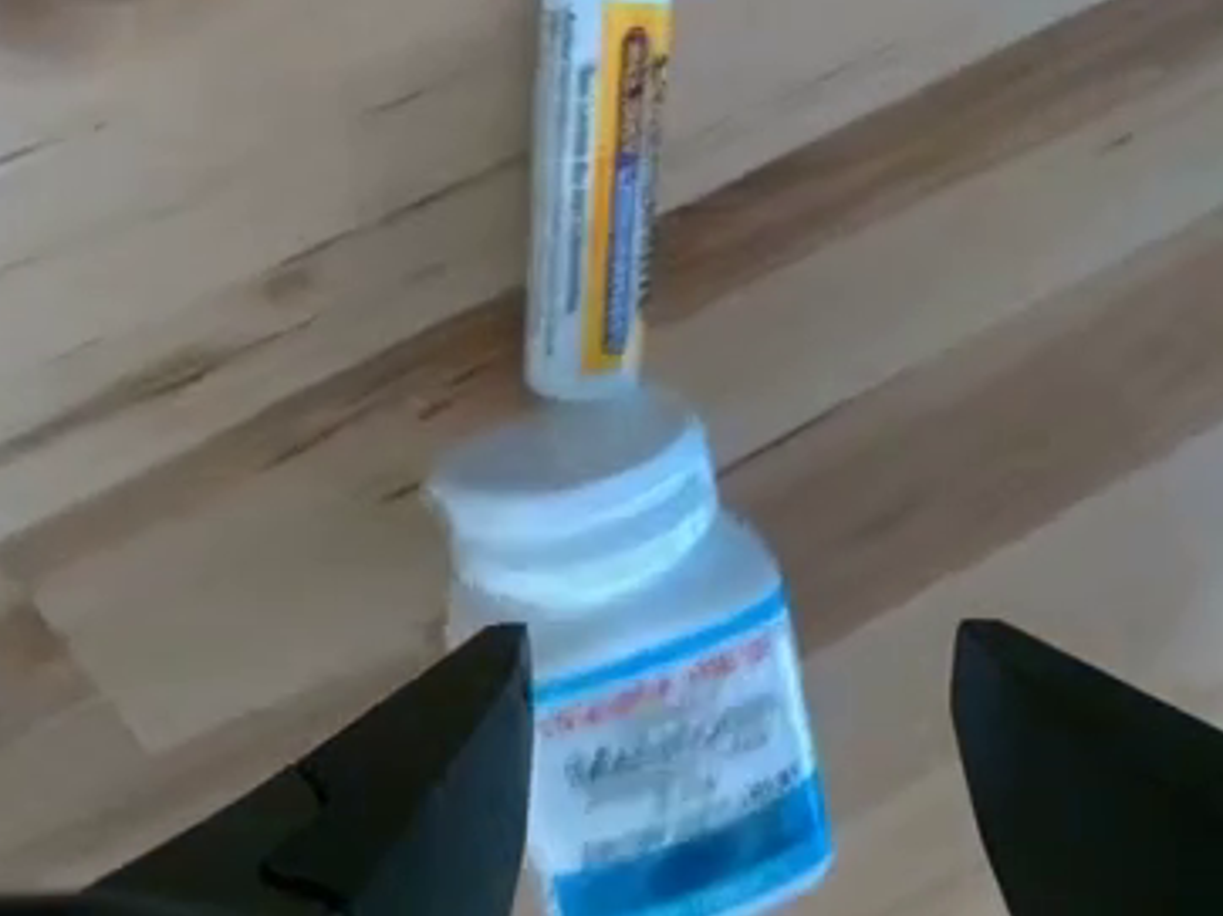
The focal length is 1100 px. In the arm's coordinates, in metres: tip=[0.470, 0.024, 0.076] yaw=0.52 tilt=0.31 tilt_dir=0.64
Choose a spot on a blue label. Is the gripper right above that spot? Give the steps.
Blue label: pixel (633, 711)
Spot straight below the gripper: (636, 514)
Offset right in the image ~ -0.002 m
Offset up in the image ~ -0.025 m
Image right, in the arm's axes = (cos(yaw), sin(yaw)) = (cos(0.52), sin(0.52)) = (0.868, 0.497)
Image up, in the arm's axes = (-sin(yaw), cos(yaw)) = (-0.497, 0.868)
Move = offset right * image right + offset up * image up = -0.002 * (0.868, 0.497) + (-0.025) * (-0.497, 0.868) = (0.011, -0.023) m
New position = tip + move = (0.470, 0.024) + (0.011, -0.023) = (0.481, 0.001) m
Length of the move = sqrt(0.011**2 + (-0.023)**2) = 0.025 m
Lined up (within 0.02 m)? 0.025 >= 0.02, so no
